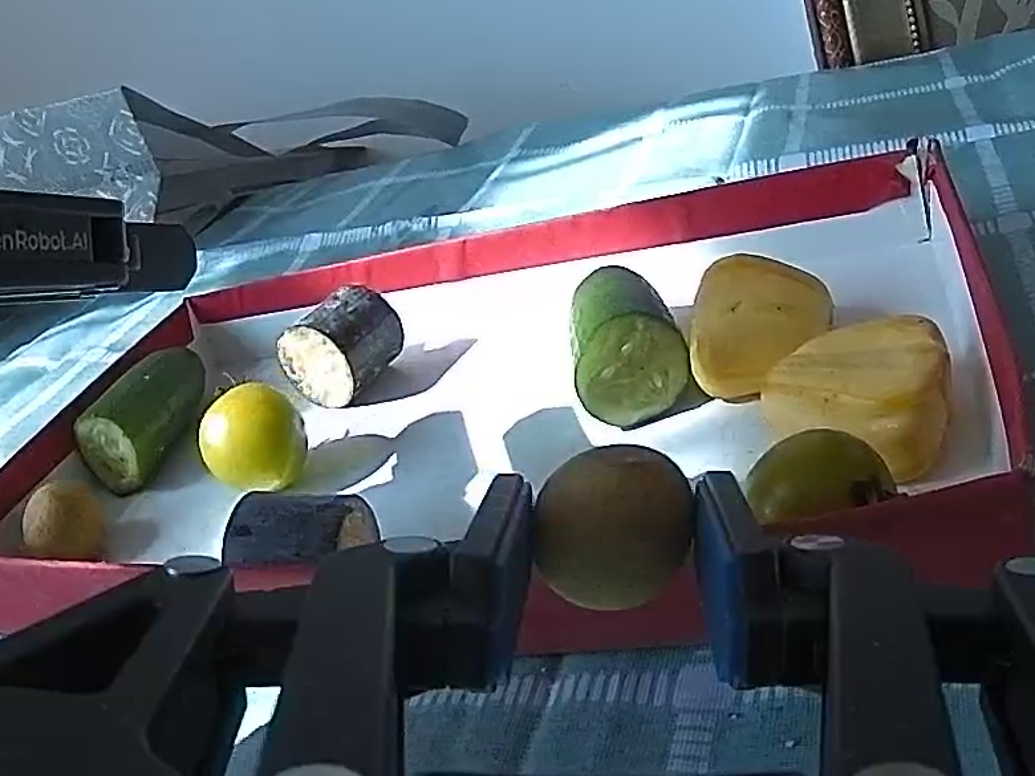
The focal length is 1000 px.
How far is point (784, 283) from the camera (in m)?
0.290
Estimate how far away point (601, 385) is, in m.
0.282
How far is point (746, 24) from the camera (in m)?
0.734
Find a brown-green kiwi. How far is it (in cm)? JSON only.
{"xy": [617, 527], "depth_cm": 12.7}
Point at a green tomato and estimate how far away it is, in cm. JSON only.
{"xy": [814, 474], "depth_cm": 19.2}
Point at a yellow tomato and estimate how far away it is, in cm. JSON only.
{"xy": [252, 437], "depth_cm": 28.7}
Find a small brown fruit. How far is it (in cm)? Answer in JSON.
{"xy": [64, 520], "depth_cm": 27.5}
